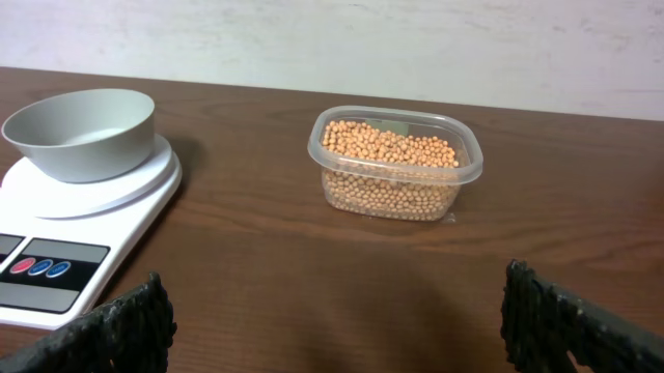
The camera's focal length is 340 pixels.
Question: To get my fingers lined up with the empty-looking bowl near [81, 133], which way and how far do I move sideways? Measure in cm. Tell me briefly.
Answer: 26.3 cm to the left, more or less.

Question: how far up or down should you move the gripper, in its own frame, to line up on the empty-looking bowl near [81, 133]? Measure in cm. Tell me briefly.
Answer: It's 2.5 cm down in the gripper's frame.

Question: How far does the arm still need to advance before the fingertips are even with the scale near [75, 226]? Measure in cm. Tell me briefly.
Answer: Approx. 16.7 cm.

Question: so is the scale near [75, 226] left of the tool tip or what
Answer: Yes.

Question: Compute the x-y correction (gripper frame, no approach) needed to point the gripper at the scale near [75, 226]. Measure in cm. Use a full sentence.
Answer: It's 21.4 cm to the left and 7.7 cm down in the gripper's frame.

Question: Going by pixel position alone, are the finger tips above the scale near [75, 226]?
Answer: No.

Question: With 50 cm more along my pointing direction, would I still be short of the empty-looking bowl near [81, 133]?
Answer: No.

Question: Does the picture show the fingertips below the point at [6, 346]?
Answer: No.

